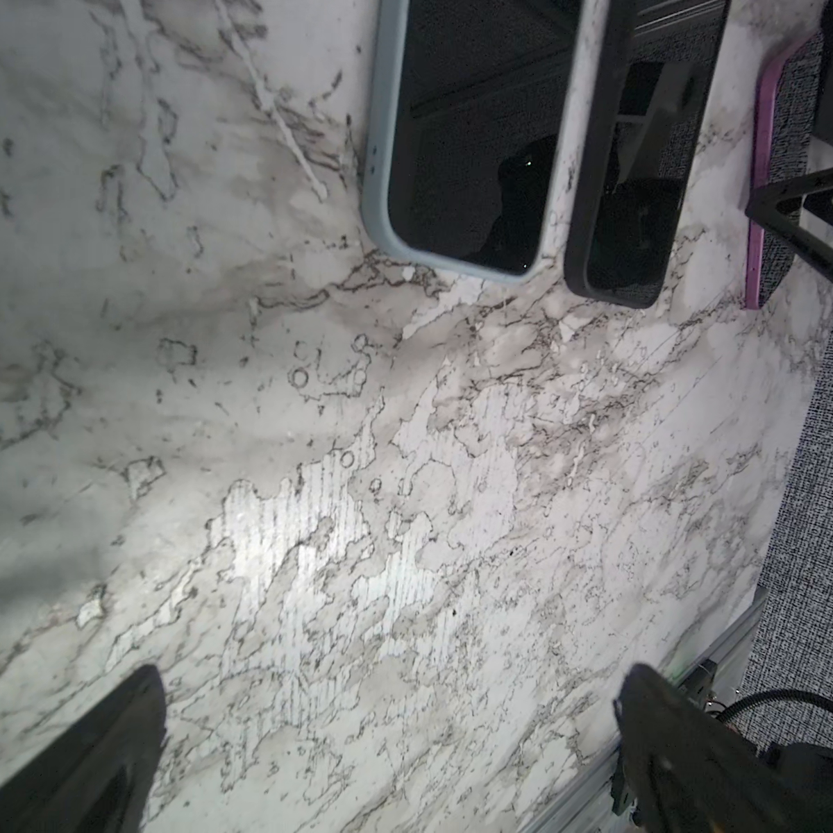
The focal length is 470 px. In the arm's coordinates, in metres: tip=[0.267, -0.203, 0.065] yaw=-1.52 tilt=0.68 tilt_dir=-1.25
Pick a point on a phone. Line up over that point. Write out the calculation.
Phone: pixel (474, 62)
Going straight down, the gripper lands at: (258, 560)
Offset right in the image: about 0.069 m
Offset up in the image: about 0.131 m
Image right, in the arm's axes = (cos(yaw), sin(yaw)) = (cos(-1.52), sin(-1.52)) = (0.051, -0.999)
Image up, in the arm's axes = (-sin(yaw), cos(yaw)) = (0.999, 0.051)
Move = offset right * image right + offset up * image up = 0.069 * (0.051, -0.999) + 0.131 * (0.999, 0.051) = (0.134, -0.062) m
Goal = tip + move = (0.267, -0.203) + (0.134, -0.062) = (0.401, -0.265) m
Length of the move = sqrt(0.134^2 + (-0.062)^2) = 0.148 m
Lined up to begin with (within 0.02 m)? 0.148 >= 0.02, so no
